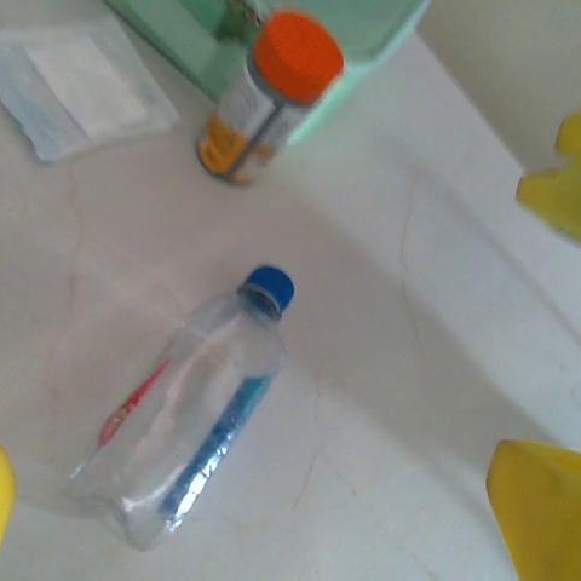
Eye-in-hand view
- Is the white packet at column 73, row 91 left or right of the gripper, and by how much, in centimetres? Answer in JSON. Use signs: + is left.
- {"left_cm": 11.4}
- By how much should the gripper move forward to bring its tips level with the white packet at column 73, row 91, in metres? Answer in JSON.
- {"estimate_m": 0.267}
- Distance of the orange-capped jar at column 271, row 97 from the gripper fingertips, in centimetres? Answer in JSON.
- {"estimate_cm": 23.1}
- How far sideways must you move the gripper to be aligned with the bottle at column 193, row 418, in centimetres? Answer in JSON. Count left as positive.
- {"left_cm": 2.6}
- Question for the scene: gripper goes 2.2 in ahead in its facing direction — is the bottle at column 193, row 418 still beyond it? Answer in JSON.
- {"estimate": true}
